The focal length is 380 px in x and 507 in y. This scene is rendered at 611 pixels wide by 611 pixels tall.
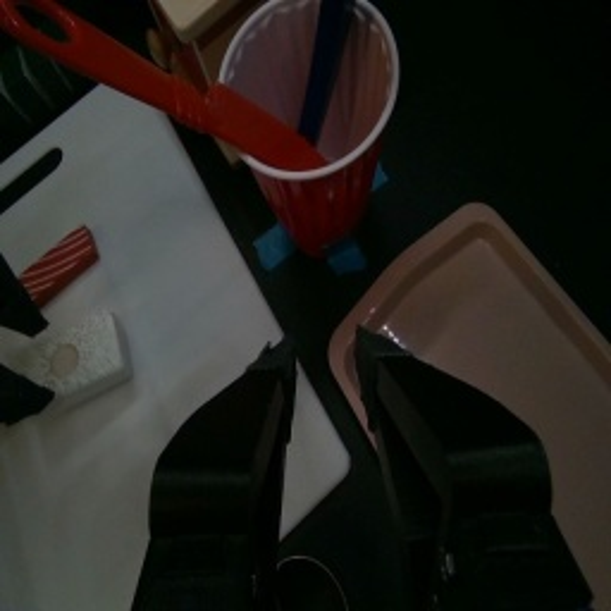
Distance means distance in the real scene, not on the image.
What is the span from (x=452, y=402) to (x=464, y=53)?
0.297 m

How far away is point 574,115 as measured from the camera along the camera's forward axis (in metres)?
0.276

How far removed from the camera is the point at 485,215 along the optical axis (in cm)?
25.1

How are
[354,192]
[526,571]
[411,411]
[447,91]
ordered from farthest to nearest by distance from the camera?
[447,91] > [354,192] > [411,411] > [526,571]

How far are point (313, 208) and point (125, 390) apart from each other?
0.544 ft

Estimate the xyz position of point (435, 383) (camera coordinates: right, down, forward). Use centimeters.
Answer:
(3.3, 1.6, 9.8)

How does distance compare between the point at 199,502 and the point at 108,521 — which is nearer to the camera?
the point at 199,502

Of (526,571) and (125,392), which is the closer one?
(526,571)

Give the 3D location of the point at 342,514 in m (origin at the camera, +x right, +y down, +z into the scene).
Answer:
(0.021, 0.093, 0.220)

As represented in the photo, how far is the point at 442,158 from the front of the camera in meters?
0.281

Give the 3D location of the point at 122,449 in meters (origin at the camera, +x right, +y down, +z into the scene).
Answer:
(-0.124, 0.074, 0.250)

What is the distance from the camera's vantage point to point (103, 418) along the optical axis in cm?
25.8

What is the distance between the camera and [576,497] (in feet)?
0.669

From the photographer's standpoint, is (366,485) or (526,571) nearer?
(526,571)

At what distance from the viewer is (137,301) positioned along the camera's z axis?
0.282 metres

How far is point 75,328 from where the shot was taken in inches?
10.93

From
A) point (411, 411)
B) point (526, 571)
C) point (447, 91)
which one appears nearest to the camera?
point (526, 571)

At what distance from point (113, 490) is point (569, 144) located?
365 mm

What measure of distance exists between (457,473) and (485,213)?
0.215 m

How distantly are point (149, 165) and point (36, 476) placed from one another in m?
0.195

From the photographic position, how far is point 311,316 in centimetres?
26.0

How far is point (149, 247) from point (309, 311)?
13.6 cm

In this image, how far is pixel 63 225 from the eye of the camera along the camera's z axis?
0.314 metres
